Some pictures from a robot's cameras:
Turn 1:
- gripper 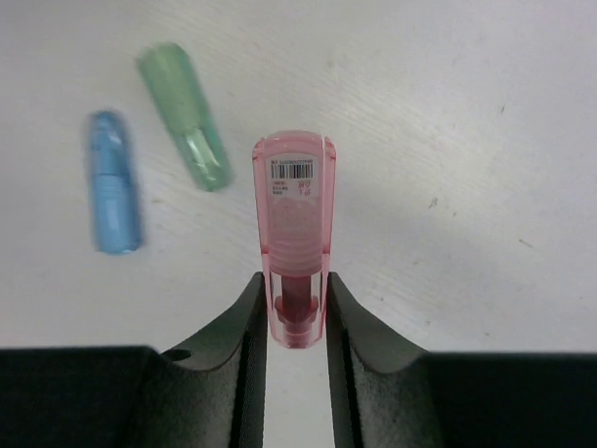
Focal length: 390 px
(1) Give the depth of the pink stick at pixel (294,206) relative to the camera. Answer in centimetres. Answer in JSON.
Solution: {"result_cm": 12.5}
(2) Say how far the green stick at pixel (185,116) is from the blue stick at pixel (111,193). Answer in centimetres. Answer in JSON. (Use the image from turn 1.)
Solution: {"result_cm": 7.0}
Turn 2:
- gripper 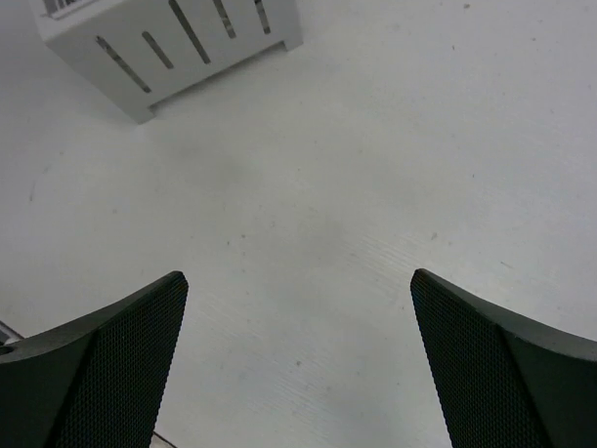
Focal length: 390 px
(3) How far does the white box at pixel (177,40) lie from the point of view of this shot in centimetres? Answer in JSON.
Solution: {"result_cm": 31.7}
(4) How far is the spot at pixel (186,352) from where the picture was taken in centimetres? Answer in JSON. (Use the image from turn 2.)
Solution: {"result_cm": 34.0}
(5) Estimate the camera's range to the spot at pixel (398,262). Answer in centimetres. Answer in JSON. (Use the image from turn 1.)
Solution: {"result_cm": 25.5}
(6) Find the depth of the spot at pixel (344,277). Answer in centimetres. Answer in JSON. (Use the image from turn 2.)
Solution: {"result_cm": 33.5}
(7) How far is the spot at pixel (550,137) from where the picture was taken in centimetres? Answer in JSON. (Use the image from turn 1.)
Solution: {"result_cm": 23.8}
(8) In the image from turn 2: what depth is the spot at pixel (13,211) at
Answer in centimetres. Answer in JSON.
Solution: {"result_cm": 39.3}
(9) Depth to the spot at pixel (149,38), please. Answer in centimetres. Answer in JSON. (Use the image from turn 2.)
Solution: {"result_cm": 30.6}
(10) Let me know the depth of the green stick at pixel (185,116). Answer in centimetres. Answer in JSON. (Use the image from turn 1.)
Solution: {"result_cm": 25.1}
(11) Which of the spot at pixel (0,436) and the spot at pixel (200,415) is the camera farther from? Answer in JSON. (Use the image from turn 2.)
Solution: {"result": "spot at pixel (200,415)"}
